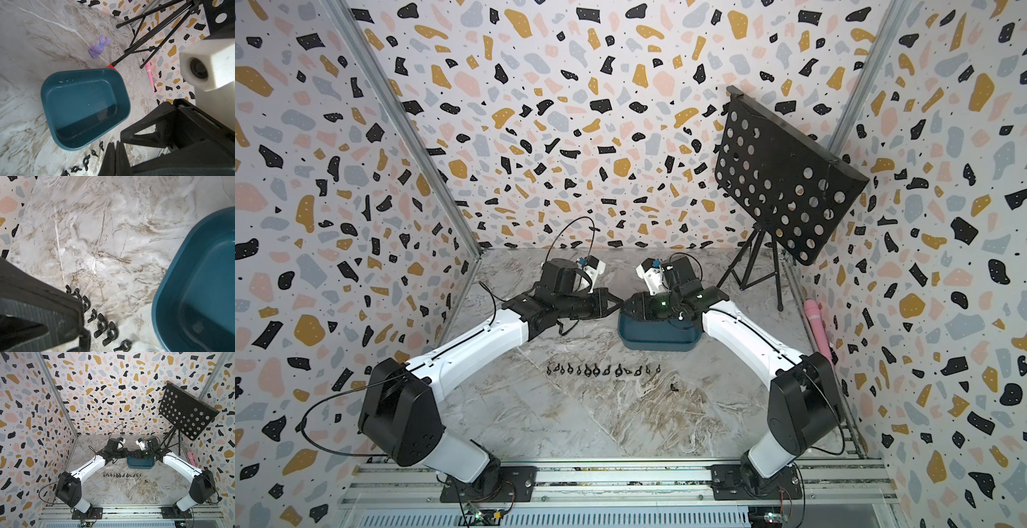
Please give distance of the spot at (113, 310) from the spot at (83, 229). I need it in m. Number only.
0.179

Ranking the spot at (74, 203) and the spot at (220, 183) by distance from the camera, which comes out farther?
spot at (74, 203)

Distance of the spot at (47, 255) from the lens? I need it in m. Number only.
0.458

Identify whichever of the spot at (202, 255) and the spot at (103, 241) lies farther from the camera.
spot at (103, 241)

